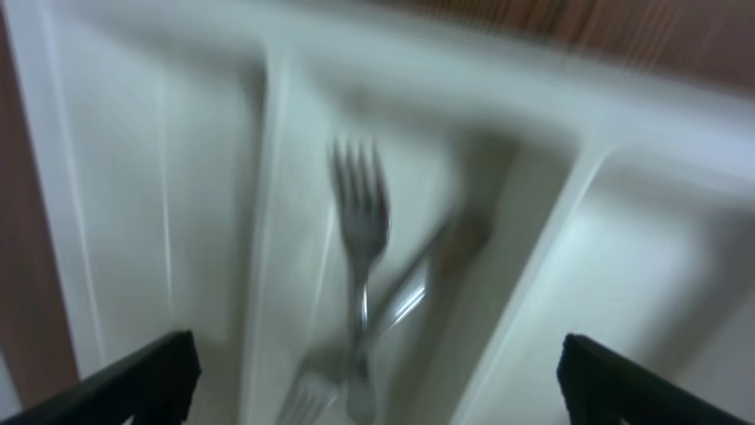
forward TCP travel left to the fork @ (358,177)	0.103 m.
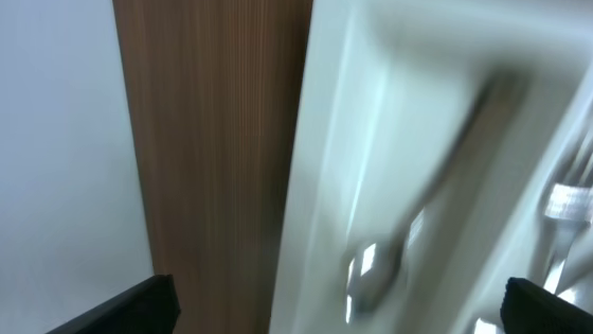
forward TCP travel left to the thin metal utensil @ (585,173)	0.093 m.
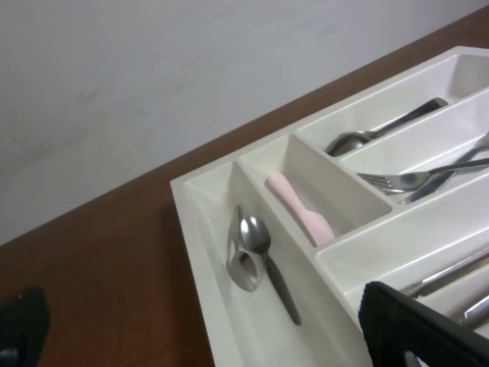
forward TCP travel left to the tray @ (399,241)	0.144 m.
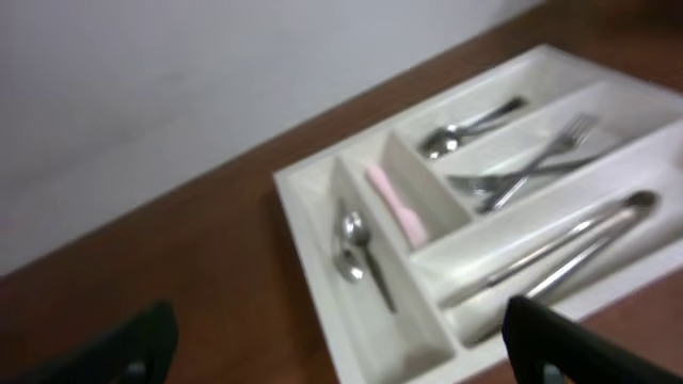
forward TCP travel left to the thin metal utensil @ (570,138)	0.336 m.
